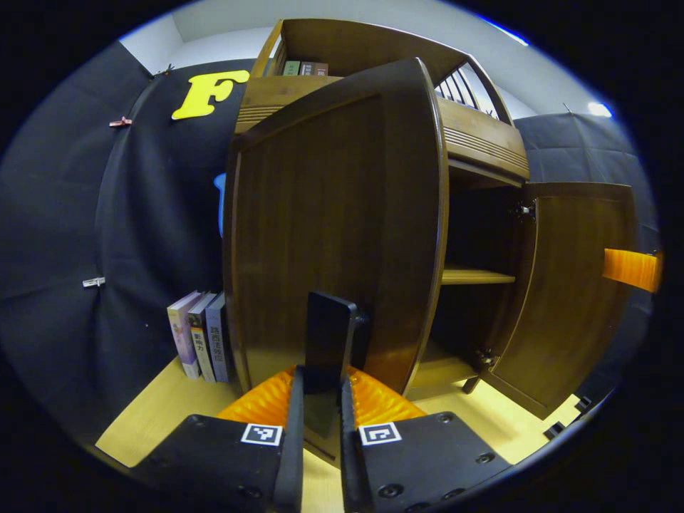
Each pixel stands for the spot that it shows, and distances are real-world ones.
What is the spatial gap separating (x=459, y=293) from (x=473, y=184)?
34.7 centimetres

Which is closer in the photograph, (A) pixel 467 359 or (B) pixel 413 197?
(B) pixel 413 197

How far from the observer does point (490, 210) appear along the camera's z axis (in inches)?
18.27

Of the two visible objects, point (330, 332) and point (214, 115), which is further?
point (214, 115)

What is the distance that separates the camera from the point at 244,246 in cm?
26.9

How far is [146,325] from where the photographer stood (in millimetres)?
605

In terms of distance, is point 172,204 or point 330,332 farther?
point 172,204

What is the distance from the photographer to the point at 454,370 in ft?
1.554

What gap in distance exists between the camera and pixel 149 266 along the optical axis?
0.598 meters

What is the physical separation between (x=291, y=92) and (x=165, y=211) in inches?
24.70

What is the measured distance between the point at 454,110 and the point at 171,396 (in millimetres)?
923

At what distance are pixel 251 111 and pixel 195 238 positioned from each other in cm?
55.1

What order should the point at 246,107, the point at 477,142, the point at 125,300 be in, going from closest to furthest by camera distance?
the point at 246,107 → the point at 477,142 → the point at 125,300

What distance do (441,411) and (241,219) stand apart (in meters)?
0.635

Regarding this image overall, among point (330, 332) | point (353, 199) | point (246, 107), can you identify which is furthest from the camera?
point (246, 107)

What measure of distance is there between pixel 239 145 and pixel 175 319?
0.431 metres

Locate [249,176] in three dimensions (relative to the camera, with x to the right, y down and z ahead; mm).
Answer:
(-113, -115, 251)

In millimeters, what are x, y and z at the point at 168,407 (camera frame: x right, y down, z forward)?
(-373, 388, 282)

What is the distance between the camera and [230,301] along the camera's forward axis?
296mm

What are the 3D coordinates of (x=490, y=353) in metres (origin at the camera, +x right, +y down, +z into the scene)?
(0.368, 0.258, 0.417)

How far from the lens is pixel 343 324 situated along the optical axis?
0.311 feet

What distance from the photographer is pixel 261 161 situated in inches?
9.03

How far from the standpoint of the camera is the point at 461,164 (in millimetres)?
328
